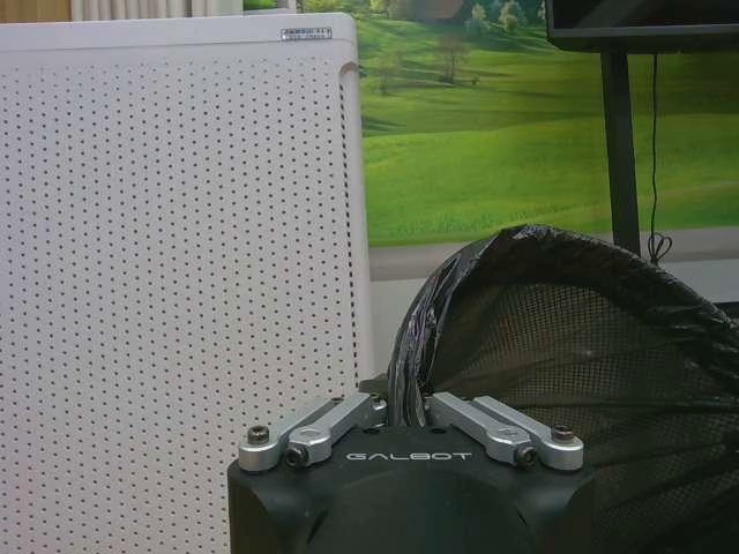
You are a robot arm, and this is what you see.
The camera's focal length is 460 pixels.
> i need the depth for the surface at 400,64
No need to be exact.
about 46 inches
> Tell me the distance from the viewpoint to the surface at 59,474. No need to be exact.
about 24 inches
> Can you estimate how far the surface at 68,130 is from the surface at 59,474? No need to be exact.
about 19 inches
> Say the depth of the surface at 230,208. No need to be exact.
about 25 inches
> What is the distance between the surface at 237,291 and the surface at 400,64, measured point to point? No need to be exact.
about 33 inches
> What's the camera depth reading for the surface at 67,346? No need to be exact.
about 24 inches
> Now find how far the surface at 67,346 is from the surface at 230,208. No need to be exact.
about 11 inches
> I'm checking: the surface at 68,130 further than 10 inches from the camera?
yes
